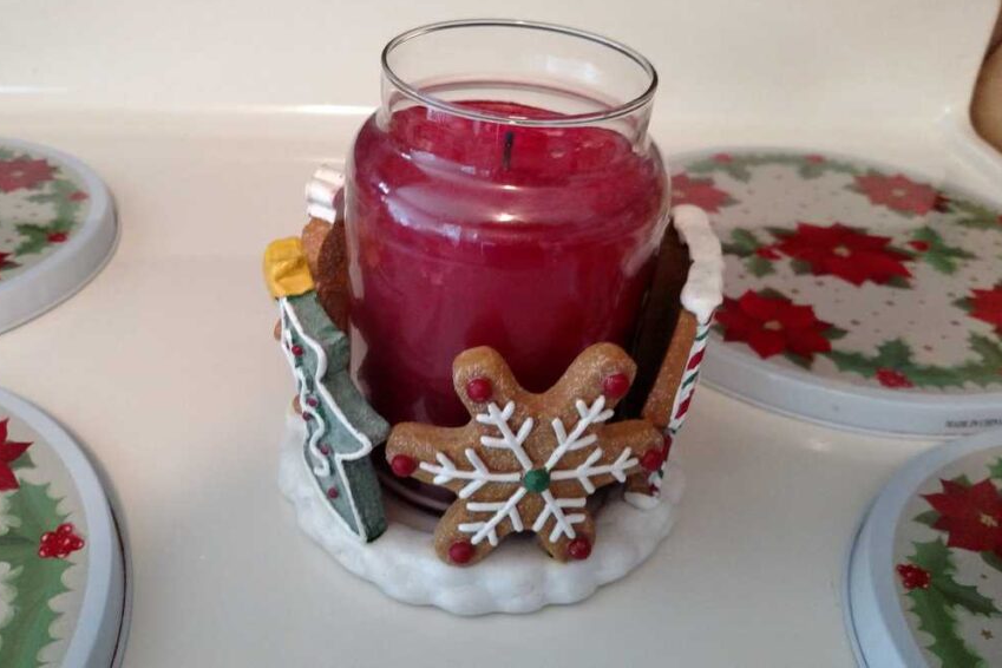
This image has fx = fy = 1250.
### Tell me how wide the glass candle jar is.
9.9 centimeters.

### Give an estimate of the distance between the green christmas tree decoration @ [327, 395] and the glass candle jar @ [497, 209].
7.8 centimeters.

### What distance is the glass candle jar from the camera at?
37.2 centimeters.

